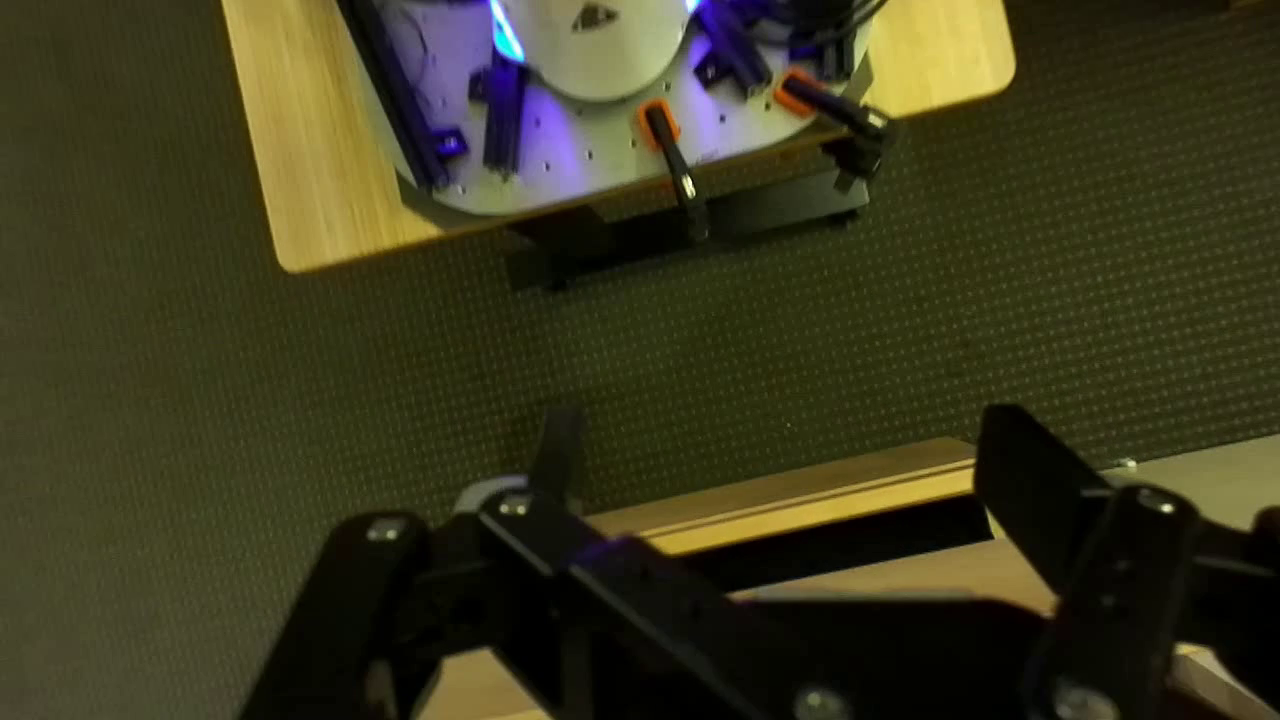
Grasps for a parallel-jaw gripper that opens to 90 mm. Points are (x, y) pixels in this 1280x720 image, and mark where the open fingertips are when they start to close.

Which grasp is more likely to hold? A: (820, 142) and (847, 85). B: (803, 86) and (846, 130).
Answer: A

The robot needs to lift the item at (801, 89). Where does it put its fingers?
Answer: [[821, 132], [845, 94]]

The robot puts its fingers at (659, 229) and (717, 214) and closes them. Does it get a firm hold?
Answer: No

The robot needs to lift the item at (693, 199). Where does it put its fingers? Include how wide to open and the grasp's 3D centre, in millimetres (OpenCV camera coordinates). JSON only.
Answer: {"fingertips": [[653, 165], [691, 147]], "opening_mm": 36, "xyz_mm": [24, -180, 646]}

